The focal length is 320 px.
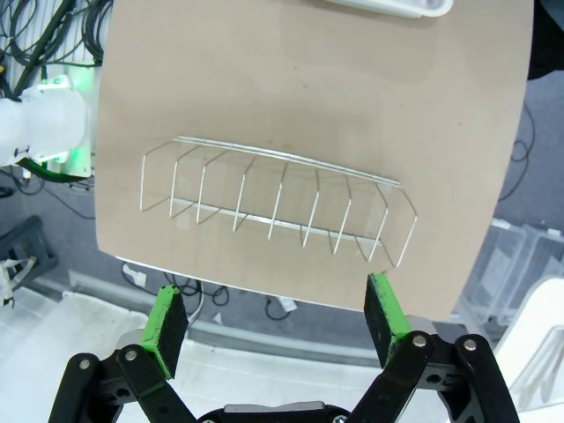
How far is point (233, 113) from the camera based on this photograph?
39.3 cm

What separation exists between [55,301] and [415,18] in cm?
225.5

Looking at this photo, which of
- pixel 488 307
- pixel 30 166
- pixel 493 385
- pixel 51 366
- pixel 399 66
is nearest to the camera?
pixel 493 385

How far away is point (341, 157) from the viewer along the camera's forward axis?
1.298 feet

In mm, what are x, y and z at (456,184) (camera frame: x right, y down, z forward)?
(230, -44, 386)

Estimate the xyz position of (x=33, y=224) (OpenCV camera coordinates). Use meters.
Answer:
(-1.566, 0.043, 1.544)

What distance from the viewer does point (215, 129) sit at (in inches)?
15.79

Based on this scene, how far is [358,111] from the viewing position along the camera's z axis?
37.6cm

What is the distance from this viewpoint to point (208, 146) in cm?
40.9

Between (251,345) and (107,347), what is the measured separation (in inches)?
31.14

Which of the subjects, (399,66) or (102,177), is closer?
(399,66)

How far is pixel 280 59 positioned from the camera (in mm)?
367

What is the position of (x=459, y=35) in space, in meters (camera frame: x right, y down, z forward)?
(0.229, -0.239, 0.329)

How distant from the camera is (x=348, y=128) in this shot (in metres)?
0.383

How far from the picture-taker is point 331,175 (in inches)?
15.95

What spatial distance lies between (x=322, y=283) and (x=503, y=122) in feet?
1.144

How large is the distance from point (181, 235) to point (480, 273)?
1.479 metres

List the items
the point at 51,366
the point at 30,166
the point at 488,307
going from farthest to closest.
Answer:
1. the point at 488,307
2. the point at 51,366
3. the point at 30,166

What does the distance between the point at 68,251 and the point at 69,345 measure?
23.31 inches

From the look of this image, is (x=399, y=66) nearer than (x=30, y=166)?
Yes

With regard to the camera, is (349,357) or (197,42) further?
(349,357)

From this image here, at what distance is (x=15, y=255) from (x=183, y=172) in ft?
6.375

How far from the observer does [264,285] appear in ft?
1.525
